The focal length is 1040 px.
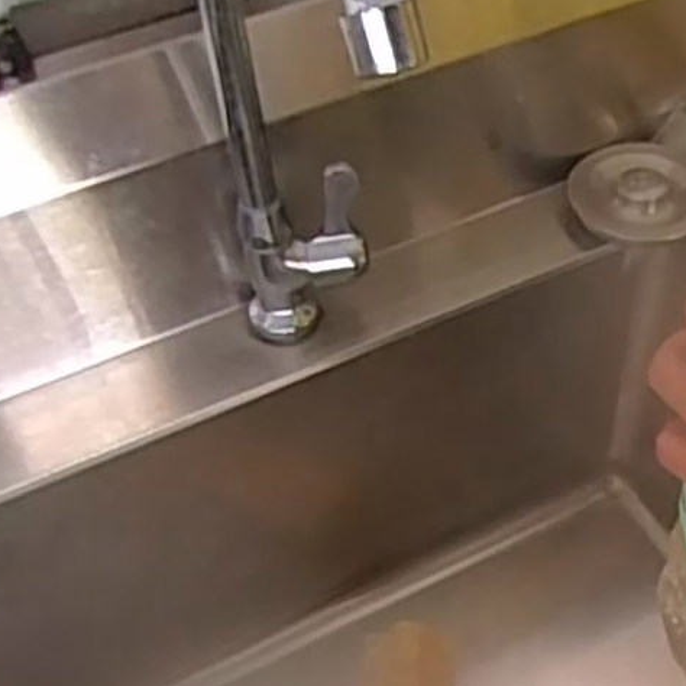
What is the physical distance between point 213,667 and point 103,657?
7.5 centimetres

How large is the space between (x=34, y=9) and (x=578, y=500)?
473 mm

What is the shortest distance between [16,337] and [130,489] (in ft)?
0.318

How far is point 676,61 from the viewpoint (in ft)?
2.073

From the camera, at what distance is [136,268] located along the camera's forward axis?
55.1cm

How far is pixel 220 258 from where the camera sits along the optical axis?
0.575m

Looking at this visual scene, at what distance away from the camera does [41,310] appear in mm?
543

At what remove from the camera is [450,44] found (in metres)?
0.548

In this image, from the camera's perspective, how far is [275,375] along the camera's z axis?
0.562 meters

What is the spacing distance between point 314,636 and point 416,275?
268 millimetres

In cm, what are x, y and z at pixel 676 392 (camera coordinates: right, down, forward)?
(12.8, 1.9, 38.6)

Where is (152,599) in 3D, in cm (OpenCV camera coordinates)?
(-11.6, 15.9, 64.3)

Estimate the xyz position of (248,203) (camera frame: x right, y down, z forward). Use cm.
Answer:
(-4.3, -6.4, 52.2)

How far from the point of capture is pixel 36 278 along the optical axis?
53.0 cm

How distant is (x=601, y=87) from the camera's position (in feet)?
2.058

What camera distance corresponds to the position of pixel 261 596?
68.3 cm
